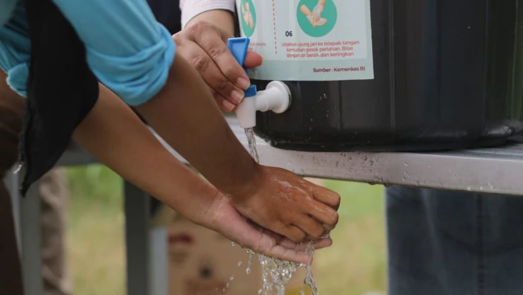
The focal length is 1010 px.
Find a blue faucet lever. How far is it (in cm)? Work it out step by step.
Location: (240, 57)
Opposite edges: (236, 38), (251, 96)
Size in pixels = sqrt((251 - 236)^2 + (96 - 38)^2) = 60 px
True size ≈ 5.2 cm
Distance from the camera = focal length * true size / size in pixels = 1010 * 5.2 / 60 = 87.5 cm
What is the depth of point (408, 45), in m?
0.821
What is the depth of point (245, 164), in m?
0.845
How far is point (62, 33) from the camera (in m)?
0.737
